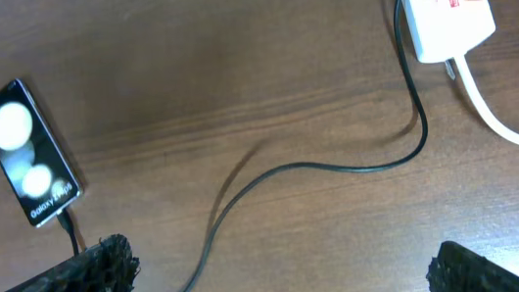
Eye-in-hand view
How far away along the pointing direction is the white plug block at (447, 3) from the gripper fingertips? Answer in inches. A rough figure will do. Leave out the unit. 9
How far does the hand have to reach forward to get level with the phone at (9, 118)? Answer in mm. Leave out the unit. 269
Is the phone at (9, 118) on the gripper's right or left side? left
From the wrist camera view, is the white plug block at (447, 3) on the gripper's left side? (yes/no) No
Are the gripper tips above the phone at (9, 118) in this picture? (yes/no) No
